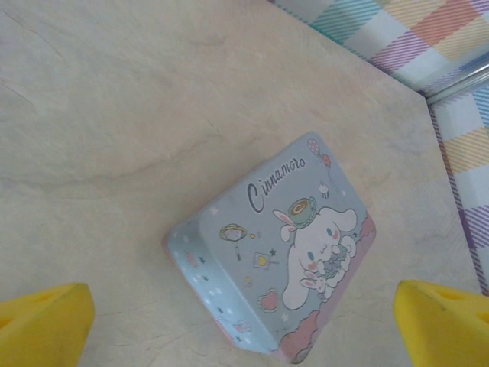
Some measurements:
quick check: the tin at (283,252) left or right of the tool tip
right
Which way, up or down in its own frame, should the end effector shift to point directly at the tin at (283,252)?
down
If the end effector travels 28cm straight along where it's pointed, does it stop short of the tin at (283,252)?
no
